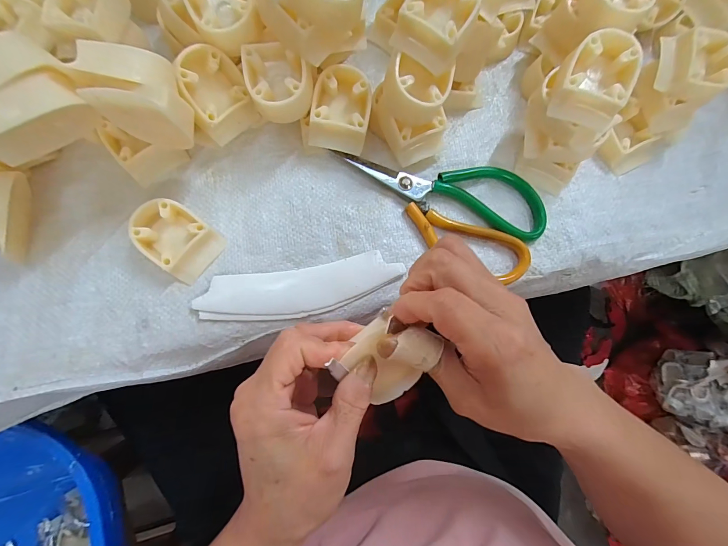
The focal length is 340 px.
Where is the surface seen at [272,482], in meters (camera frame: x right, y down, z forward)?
(-0.043, 0.099, 0.159)

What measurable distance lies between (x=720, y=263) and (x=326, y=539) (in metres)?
0.990

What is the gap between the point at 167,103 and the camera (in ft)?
0.684

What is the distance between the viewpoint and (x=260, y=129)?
0.291 m

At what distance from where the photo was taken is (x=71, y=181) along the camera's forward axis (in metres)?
0.274

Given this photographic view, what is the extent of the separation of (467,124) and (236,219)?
22.1cm

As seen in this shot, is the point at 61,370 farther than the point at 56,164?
No

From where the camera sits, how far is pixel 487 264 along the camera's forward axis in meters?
0.287

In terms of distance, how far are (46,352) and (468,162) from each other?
360 millimetres

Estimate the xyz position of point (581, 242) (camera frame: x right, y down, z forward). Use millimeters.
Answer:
(188, -27, 292)

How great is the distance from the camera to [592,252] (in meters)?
0.292

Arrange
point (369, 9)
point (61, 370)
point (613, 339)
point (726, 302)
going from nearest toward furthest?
point (61, 370) < point (369, 9) < point (726, 302) < point (613, 339)

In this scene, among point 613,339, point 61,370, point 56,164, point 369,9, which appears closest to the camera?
point 61,370

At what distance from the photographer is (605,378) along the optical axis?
3.237 feet

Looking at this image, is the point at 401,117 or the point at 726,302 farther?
the point at 726,302

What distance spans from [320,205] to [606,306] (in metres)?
1.098

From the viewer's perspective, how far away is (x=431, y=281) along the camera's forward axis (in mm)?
171

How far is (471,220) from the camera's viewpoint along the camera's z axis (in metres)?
0.291

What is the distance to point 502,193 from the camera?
298mm

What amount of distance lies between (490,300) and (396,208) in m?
0.146

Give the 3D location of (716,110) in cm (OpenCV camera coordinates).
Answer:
(33.1, -15.2, 31.6)

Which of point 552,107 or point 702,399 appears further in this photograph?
point 702,399

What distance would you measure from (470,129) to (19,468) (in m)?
0.685
